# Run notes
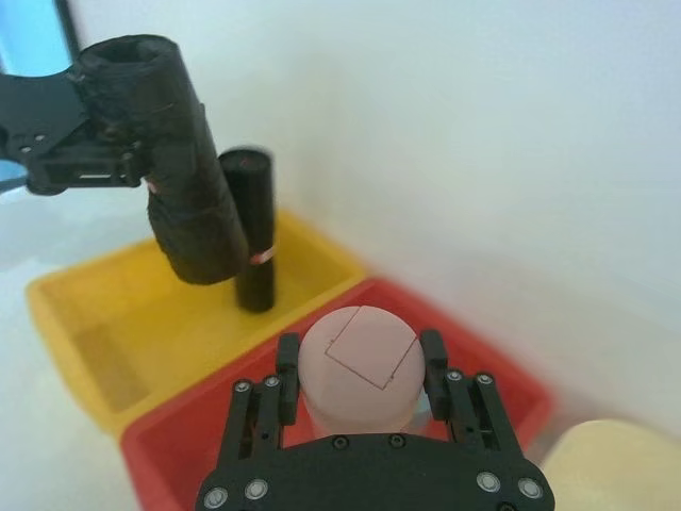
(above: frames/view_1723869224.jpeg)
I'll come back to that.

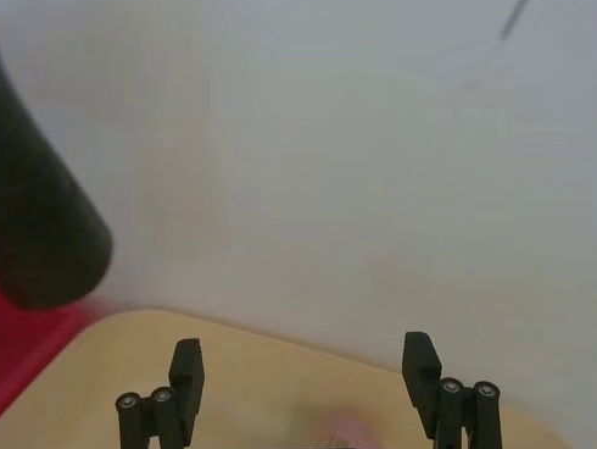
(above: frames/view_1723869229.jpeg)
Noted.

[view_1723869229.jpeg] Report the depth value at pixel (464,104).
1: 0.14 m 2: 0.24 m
2

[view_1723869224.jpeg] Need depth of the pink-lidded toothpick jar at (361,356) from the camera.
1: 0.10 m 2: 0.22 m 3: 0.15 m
3

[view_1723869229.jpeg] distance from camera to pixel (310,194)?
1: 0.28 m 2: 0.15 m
1

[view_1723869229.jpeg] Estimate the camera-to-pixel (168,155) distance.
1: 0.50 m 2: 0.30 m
2

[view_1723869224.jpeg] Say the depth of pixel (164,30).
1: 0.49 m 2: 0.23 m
1

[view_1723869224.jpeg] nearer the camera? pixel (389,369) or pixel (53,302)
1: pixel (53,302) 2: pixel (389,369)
2

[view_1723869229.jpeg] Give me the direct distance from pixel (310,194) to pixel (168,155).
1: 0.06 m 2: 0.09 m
2

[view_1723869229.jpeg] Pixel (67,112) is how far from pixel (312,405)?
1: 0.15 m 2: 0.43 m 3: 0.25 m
3

